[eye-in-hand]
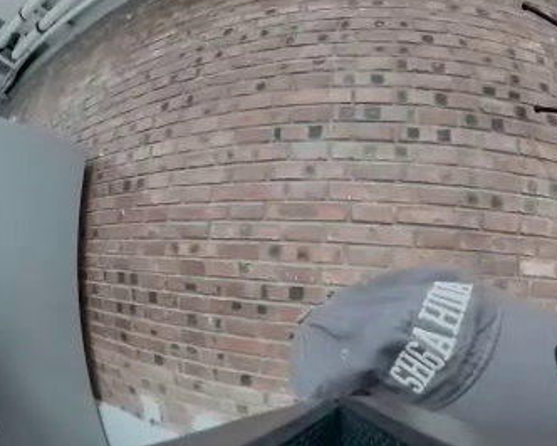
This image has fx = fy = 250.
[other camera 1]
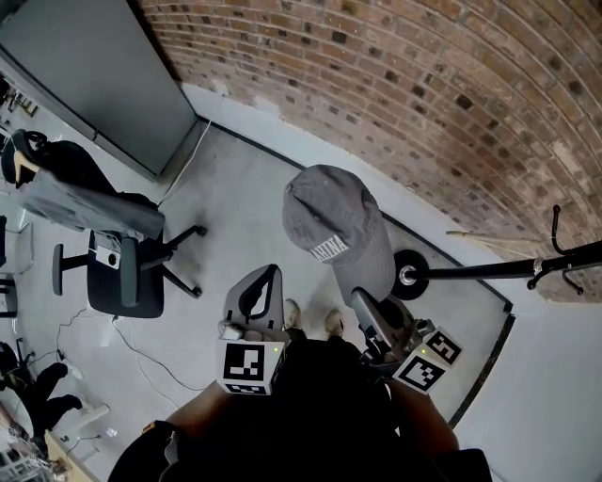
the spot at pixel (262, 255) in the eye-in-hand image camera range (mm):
780
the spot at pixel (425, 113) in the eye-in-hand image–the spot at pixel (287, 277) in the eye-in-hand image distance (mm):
646
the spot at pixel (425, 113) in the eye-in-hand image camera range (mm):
663
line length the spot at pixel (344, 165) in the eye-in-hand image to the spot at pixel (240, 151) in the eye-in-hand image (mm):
342
